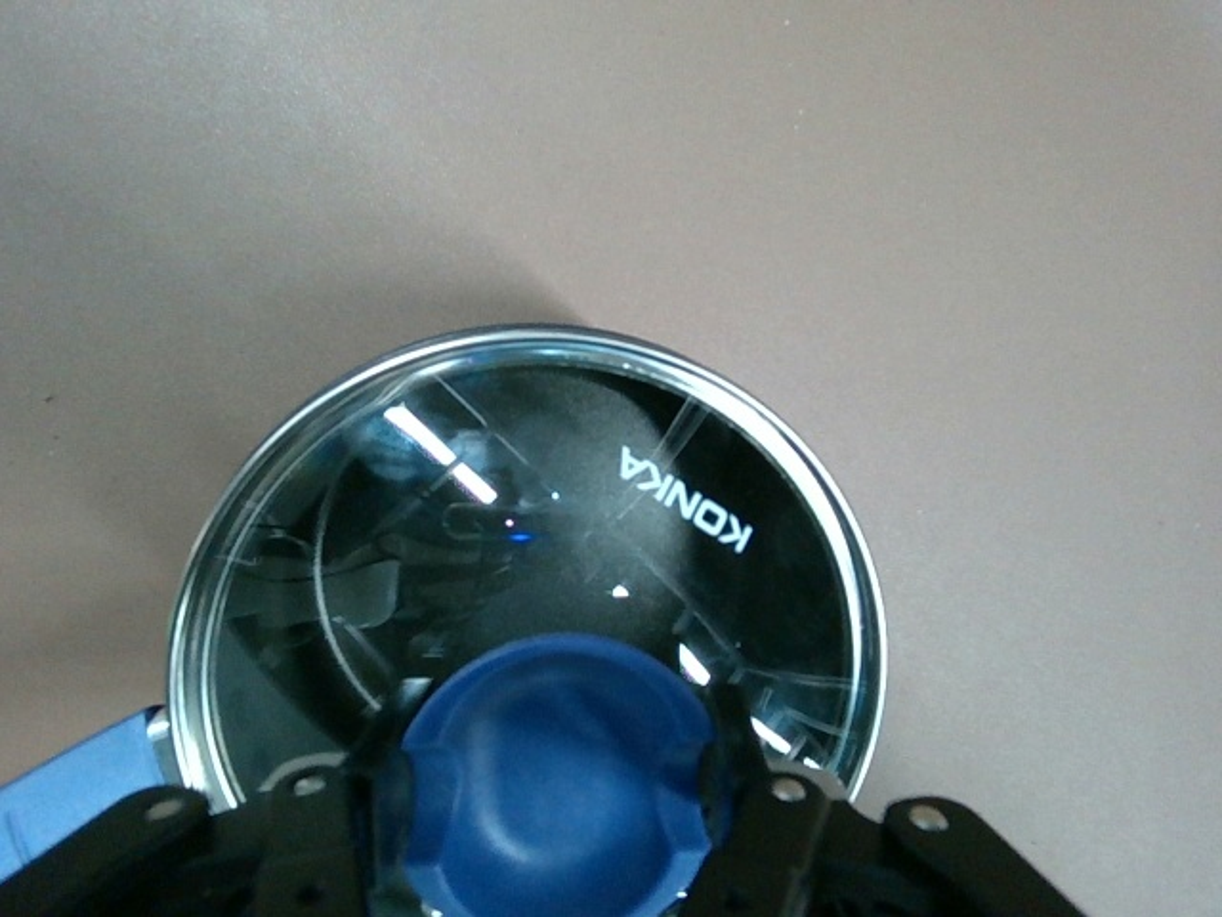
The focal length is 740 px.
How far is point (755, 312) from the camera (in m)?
0.258
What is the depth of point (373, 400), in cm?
16.7
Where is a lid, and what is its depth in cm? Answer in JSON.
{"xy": [499, 486], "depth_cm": 20.2}
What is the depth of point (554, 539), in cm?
20.7
